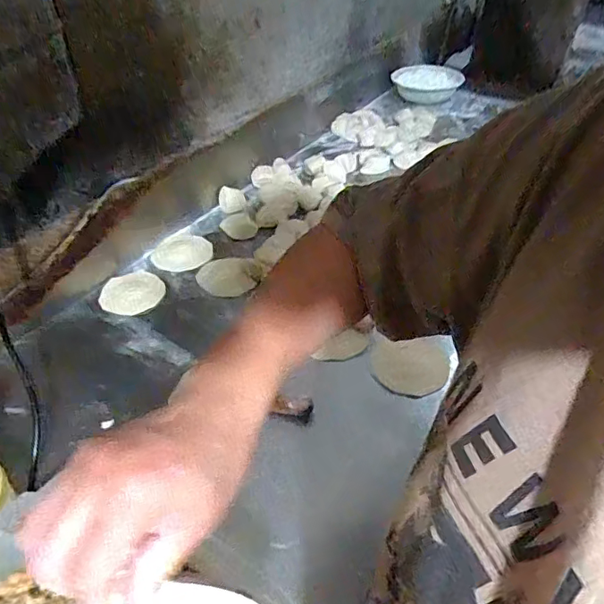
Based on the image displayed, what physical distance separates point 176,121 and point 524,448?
3.167ft

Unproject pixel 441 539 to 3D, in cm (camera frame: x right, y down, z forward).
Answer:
(6.7, 11.4, 24.5)

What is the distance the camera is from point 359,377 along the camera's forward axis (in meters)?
0.732

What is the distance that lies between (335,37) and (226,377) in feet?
4.368

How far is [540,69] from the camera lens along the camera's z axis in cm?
171.0

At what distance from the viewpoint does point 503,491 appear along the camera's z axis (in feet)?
0.757

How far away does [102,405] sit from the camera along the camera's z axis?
0.734 m

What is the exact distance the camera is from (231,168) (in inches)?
45.52

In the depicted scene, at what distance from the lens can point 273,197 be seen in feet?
3.728

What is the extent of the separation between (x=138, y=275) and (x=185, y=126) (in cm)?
32.7

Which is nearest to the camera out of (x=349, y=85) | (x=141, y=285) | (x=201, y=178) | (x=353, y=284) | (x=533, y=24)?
(x=353, y=284)

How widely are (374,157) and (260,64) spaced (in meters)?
0.357

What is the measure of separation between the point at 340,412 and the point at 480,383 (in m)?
0.464

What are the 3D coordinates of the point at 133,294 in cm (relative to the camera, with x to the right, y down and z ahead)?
(-30.1, -1.4, 90.9)

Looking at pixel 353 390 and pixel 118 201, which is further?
pixel 118 201

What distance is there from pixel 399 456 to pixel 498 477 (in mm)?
503

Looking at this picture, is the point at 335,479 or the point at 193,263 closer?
the point at 335,479

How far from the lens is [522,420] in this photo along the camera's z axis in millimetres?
233

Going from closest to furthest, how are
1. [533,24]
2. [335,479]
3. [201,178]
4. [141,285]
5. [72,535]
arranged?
[72,535] → [335,479] → [141,285] → [201,178] → [533,24]

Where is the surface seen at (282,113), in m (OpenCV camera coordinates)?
(-0.048, -0.471, 1.269)

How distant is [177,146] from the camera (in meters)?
1.073

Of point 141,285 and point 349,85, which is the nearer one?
point 141,285

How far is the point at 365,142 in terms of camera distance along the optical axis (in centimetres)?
137.0
